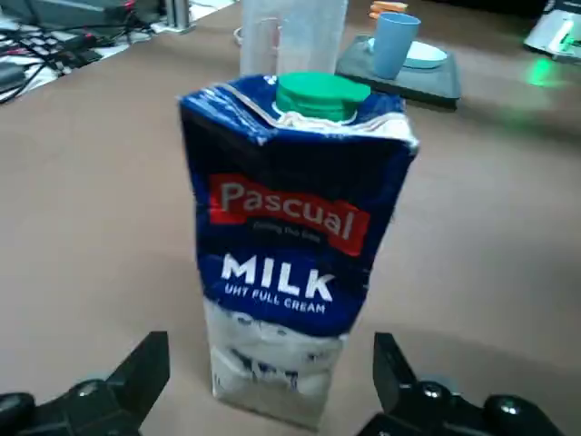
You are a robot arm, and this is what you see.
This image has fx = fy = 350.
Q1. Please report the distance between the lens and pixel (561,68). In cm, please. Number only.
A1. 94.5

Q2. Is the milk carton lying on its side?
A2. No, the milk carton is standing upright on the table.

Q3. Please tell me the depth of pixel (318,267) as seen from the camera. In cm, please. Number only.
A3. 13.7

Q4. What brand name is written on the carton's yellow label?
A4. The label is red rather than yellow, and it says Pascual.

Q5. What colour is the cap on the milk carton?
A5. Green

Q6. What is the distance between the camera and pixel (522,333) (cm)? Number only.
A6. 29.2

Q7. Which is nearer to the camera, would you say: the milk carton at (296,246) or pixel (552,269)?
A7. milk carton at (296,246)

